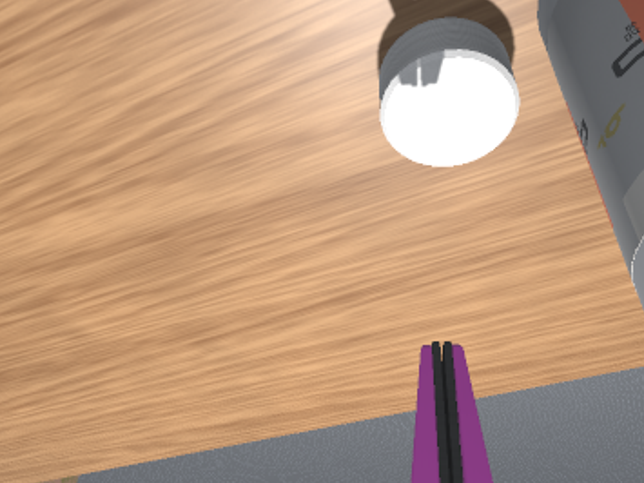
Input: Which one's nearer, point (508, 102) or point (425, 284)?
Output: Point (508, 102).
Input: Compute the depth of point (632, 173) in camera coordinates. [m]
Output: Around 0.097 m.
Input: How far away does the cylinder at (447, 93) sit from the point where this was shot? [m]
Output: Around 0.157 m.
